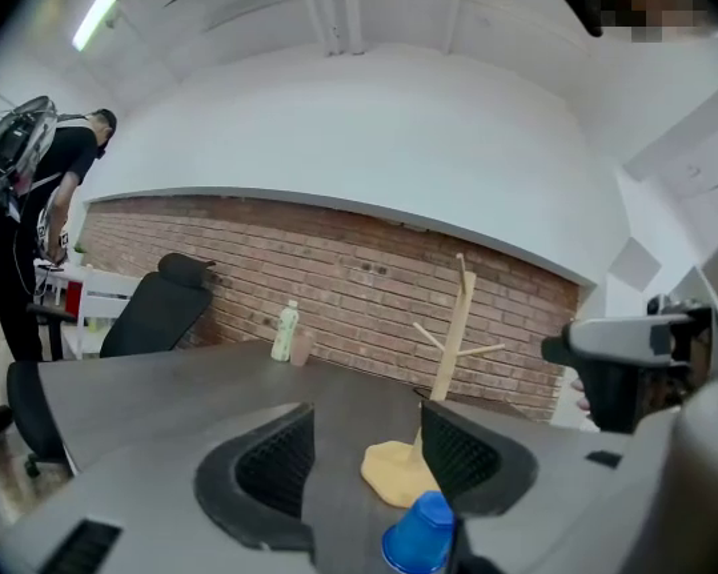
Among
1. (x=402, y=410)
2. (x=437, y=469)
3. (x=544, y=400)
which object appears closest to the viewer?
(x=437, y=469)

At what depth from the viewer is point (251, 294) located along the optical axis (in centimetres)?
92.8

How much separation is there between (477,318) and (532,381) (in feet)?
1.450

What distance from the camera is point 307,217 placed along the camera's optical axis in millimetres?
960

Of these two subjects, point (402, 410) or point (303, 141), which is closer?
point (402, 410)

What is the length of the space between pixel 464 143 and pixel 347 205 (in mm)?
658

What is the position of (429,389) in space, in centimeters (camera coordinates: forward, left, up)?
(74.3, -29.3, -42.7)

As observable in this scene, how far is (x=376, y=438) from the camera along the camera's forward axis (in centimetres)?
34.2

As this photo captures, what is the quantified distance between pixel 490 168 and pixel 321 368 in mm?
1154

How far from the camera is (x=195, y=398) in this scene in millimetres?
294

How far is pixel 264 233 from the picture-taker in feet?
3.198

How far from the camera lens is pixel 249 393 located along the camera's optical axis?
392 millimetres

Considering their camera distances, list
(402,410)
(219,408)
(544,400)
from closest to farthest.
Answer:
1. (219,408)
2. (402,410)
3. (544,400)

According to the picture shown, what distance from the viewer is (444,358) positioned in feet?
0.882

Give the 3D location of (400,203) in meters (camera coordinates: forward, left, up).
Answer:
(0.776, -0.165, 0.343)

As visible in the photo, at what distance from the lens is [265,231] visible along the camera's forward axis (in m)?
0.977

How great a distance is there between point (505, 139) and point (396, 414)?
4.432ft

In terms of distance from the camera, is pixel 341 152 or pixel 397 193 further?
pixel 341 152

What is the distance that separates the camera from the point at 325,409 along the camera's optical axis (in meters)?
0.421

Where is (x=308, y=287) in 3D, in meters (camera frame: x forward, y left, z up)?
(0.901, 0.231, 0.001)

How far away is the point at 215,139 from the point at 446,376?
1704 mm

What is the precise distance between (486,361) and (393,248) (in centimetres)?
66.4

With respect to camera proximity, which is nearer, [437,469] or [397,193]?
[437,469]
